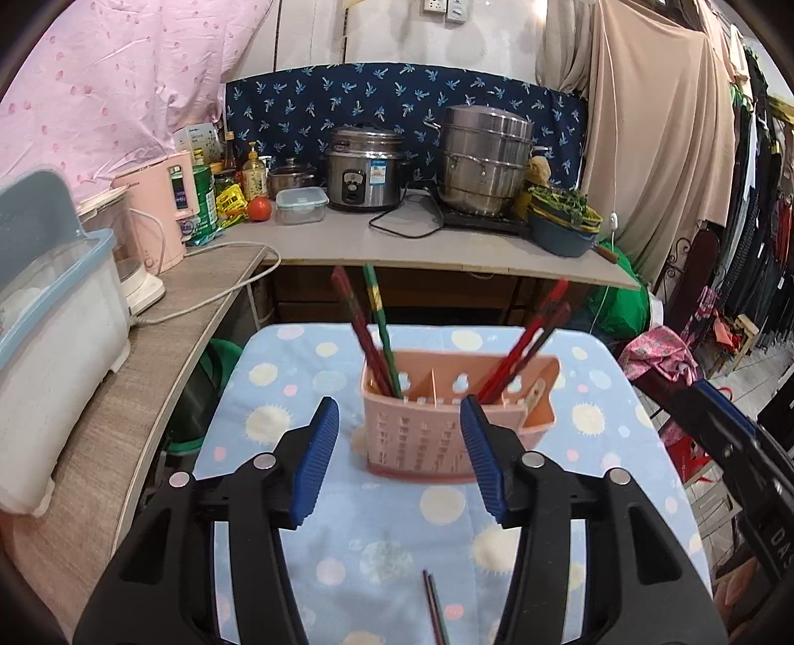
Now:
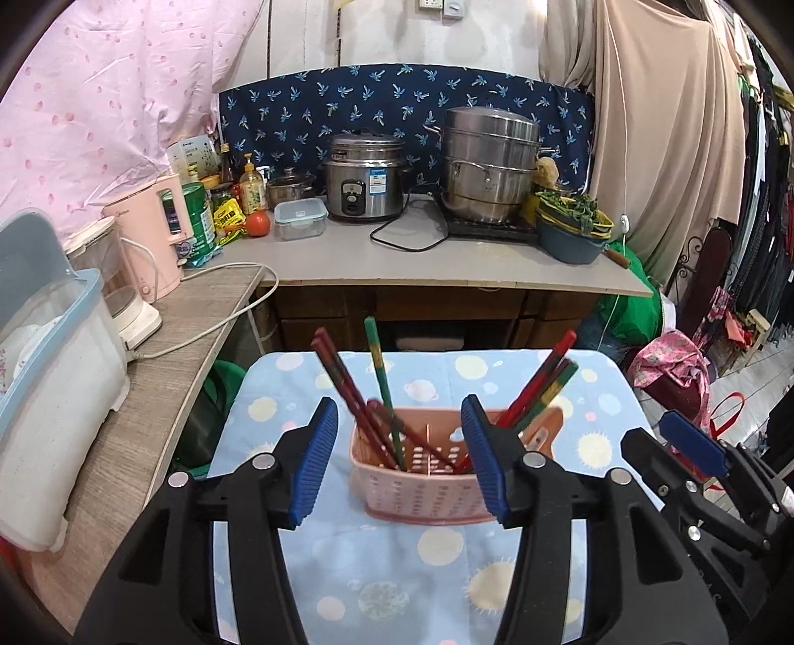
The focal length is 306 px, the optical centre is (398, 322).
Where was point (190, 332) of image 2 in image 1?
[193, 301]
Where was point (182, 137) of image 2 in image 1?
[188, 123]
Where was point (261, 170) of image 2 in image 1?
[263, 159]
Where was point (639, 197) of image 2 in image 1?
[628, 198]
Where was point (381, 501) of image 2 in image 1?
[384, 457]
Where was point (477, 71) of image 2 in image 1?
[476, 73]
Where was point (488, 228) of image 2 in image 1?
[481, 220]
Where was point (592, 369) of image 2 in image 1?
[582, 348]
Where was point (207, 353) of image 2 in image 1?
[210, 319]
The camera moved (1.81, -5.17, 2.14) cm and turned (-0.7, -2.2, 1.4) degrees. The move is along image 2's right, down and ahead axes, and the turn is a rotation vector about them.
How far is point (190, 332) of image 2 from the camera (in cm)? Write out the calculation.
In image 1: (193, 301)
Lens distortion: too large to triangulate
Depth ≈ 44.0 cm
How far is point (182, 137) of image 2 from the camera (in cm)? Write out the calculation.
In image 1: (188, 123)
Lens distortion: too large to triangulate
Depth ≈ 71.2 cm
